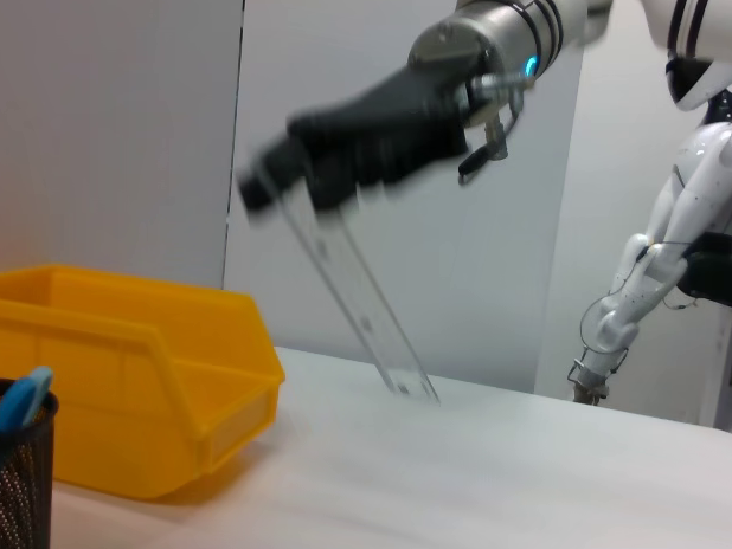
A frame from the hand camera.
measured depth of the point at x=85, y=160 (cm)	63.1
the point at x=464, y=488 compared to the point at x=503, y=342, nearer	point at x=464, y=488
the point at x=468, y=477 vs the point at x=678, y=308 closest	point at x=468, y=477
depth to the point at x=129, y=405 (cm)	45.1
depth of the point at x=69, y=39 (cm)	59.1
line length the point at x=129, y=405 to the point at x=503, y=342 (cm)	49.8
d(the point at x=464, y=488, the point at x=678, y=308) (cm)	193.9
